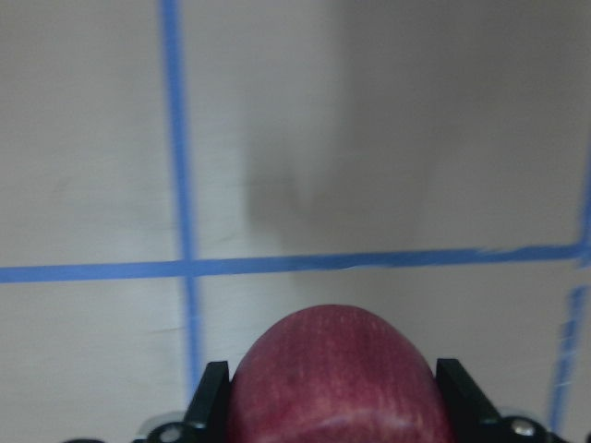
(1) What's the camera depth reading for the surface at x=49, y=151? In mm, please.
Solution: 232 millimetres
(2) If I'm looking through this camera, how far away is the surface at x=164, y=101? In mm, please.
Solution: 227 millimetres
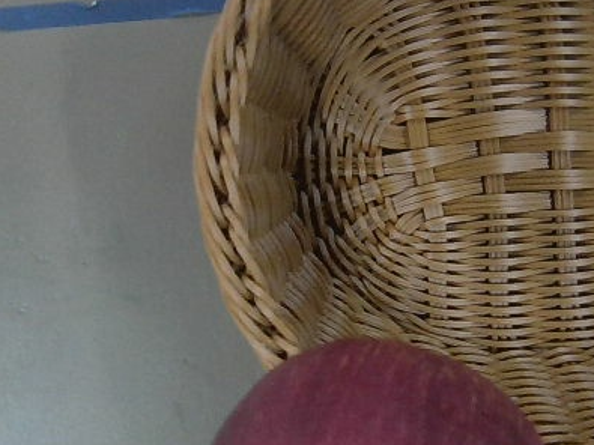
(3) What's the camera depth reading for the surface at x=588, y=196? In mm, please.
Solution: 311 millimetres
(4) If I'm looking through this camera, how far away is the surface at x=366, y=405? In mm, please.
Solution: 122 millimetres
